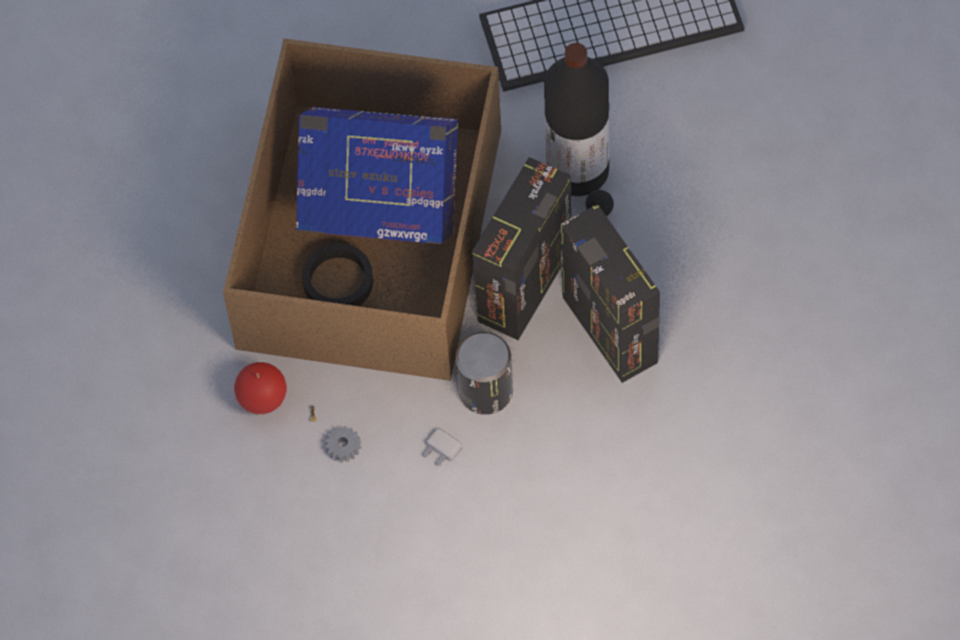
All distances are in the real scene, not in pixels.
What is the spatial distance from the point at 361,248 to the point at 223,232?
196 mm

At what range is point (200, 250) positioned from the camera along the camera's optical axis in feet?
15.445

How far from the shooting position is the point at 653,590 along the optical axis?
4451mm

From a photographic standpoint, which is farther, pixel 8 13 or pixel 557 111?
pixel 8 13

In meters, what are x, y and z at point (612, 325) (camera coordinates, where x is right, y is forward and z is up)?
(0.176, 4.483, -0.007)

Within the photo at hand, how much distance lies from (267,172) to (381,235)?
19.6 centimetres

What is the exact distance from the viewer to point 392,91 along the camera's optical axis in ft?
15.497

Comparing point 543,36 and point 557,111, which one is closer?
point 557,111

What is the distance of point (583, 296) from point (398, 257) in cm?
29.5

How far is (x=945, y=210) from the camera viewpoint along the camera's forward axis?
4696 mm

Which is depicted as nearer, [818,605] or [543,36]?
[818,605]

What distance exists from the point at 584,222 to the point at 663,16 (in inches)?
19.50

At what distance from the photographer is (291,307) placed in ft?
14.724

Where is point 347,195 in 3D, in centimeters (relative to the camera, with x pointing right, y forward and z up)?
(-17.9, 457.0, 16.8)

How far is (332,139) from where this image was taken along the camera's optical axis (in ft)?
14.955

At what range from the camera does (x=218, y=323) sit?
465.4cm

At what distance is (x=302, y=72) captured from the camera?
185.87 inches
